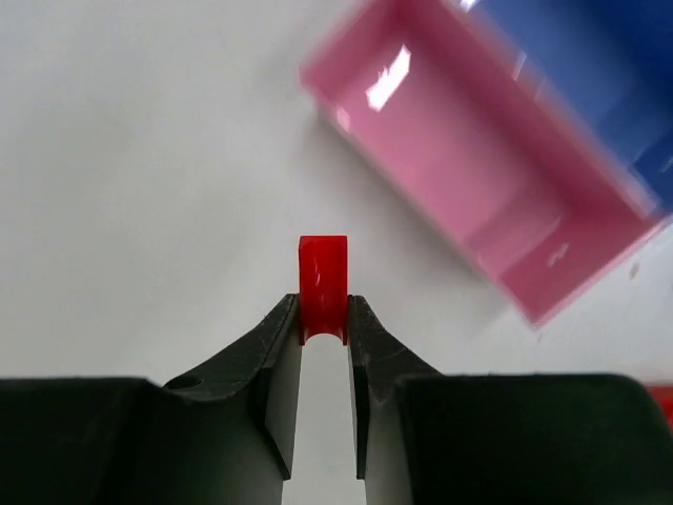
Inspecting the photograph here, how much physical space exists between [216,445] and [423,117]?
0.25 m

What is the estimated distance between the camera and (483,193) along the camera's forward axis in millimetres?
261

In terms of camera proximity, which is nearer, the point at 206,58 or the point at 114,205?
the point at 206,58

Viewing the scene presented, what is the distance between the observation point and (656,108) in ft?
0.79

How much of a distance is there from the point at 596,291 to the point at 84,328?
37.3cm

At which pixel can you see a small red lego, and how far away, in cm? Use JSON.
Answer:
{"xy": [322, 276], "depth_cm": 13.8}

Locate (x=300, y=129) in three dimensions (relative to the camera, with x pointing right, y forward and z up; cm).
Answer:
(-2.6, 27.1, 8.5)

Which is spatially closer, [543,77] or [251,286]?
[543,77]

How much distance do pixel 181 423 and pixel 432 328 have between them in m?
0.27

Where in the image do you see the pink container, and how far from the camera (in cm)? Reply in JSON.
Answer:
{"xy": [484, 179], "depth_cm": 26.0}

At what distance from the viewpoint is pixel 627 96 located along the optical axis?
0.24 m

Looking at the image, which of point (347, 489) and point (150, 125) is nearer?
point (347, 489)

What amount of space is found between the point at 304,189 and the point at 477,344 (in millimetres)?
159

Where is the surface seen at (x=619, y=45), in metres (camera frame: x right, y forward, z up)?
(0.162, 0.235, 0.123)

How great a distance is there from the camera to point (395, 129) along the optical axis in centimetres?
26.0

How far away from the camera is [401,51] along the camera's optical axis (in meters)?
0.25

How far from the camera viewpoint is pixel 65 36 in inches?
10.95

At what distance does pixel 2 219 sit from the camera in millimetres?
309

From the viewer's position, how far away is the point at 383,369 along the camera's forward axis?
80 mm
